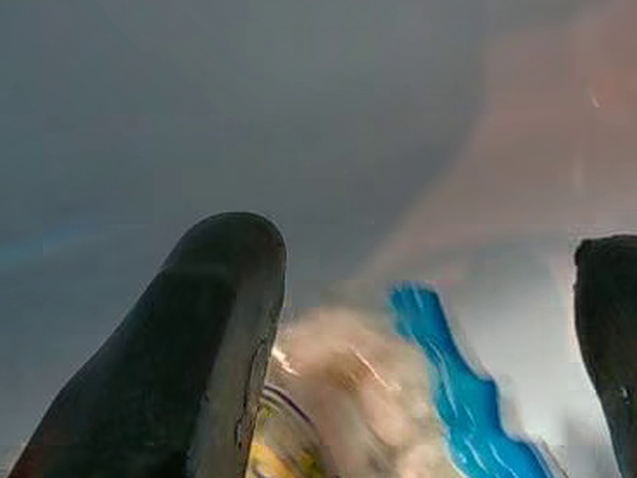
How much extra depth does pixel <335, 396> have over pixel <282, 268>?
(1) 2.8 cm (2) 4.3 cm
2
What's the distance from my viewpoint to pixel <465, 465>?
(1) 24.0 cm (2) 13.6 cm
2
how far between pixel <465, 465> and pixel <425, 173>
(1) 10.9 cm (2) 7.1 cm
1
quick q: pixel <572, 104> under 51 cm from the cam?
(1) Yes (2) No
1
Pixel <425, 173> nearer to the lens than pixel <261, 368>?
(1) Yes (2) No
2
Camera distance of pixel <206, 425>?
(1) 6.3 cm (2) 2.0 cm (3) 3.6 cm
1
